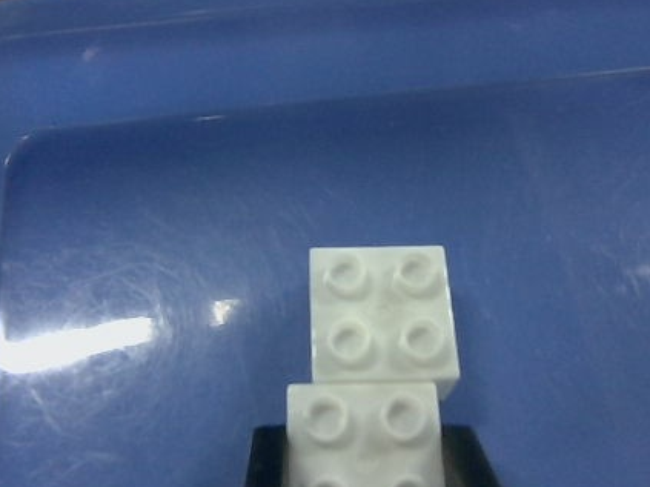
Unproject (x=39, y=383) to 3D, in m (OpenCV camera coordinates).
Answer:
(-0.069, 0.034, 0.172)

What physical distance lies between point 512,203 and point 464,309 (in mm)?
35

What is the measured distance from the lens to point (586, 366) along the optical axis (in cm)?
17.6

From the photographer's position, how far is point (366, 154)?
203 millimetres

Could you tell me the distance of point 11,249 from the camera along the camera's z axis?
18.8cm

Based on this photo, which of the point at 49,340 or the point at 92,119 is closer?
the point at 49,340

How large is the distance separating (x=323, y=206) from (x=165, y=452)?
0.245 ft

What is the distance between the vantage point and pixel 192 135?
0.205m

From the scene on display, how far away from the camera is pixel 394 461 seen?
146 mm

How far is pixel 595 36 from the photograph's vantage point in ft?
0.681

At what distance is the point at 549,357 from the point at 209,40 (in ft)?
0.396

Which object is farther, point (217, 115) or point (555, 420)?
point (217, 115)

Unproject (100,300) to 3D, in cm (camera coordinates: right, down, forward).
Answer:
(-5.7, 1.4, 18.2)

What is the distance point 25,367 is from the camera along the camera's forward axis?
0.570ft

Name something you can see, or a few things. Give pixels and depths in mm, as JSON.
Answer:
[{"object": "white blocks", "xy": [378, 314], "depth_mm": 160}]

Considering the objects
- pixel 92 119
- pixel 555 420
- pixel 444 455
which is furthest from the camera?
pixel 92 119

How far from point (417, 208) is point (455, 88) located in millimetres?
44

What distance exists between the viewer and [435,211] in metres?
0.195
